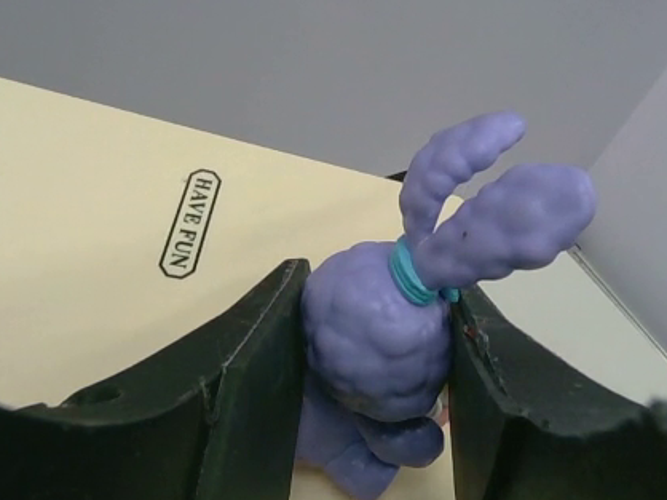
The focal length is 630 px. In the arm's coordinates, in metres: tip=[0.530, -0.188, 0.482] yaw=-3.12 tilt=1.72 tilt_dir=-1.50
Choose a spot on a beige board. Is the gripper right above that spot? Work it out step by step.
Beige board: pixel (34, 289)
Going straight down, the gripper lands at: (376, 280)
Error right in the image ≈ -0.078 m
Error up in the image ≈ 0.000 m
Image right, in the arm's axes = (cos(yaw), sin(yaw)) = (cos(-3.12), sin(-3.12)) = (-1.000, -0.022)
Image up, in the arm's axes = (-sin(yaw), cos(yaw)) = (0.022, -1.000)
Move = error right × image right + error up × image up = -0.078 × (-1.000, -0.022) + 0.000 × (0.022, -1.000) = (0.078, 0.002) m
New position = tip + move = (0.530, -0.188) + (0.078, 0.002) = (0.608, -0.186) m
Length of the move = √(0.078² + 0.002²) = 0.078 m
Lined up (within 0.02 m)? 0.078 ≥ 0.02, so no
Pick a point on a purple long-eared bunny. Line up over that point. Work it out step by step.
Purple long-eared bunny: pixel (374, 301)
Going straight down, the gripper lands at: (376, 280)
Error right in the image ≈ -0.006 m
Error up in the image ≈ -0.023 m
Image right, in the arm's axes = (cos(yaw), sin(yaw)) = (cos(-3.12), sin(-3.12)) = (-1.000, -0.022)
Image up, in the arm's axes = (-sin(yaw), cos(yaw)) = (0.022, -1.000)
Move = error right × image right + error up × image up = -0.006 × (-1.000, -0.022) + (-0.023) × (0.022, -1.000) = (0.005, 0.023) m
New position = tip + move = (0.530, -0.188) + (0.005, 0.023) = (0.535, -0.165) m
Length of the move = √(0.005² + 0.023²) = 0.024 m
Lined up before the move (within 0.02 m)? 0.024 ≥ 0.02, so no
